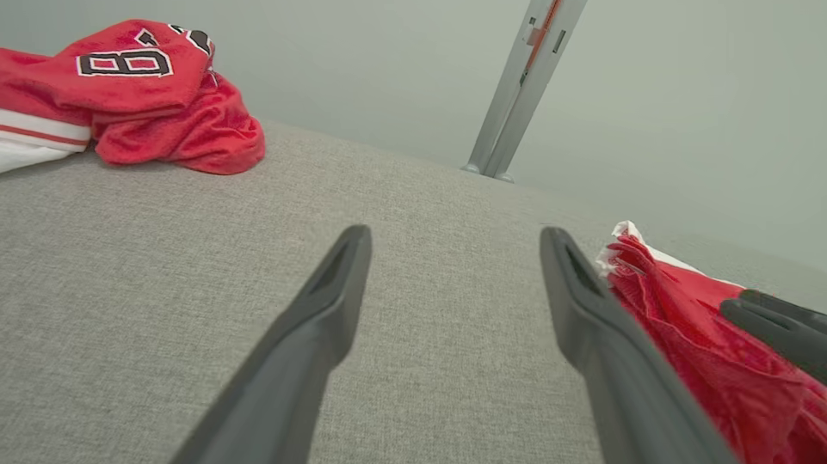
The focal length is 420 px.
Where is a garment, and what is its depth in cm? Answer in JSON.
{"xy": [0, 109], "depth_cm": 24.2}
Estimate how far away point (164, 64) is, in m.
0.29
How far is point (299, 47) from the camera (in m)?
0.64
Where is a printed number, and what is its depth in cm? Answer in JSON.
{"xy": [145, 62], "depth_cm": 29.1}
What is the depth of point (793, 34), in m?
0.65
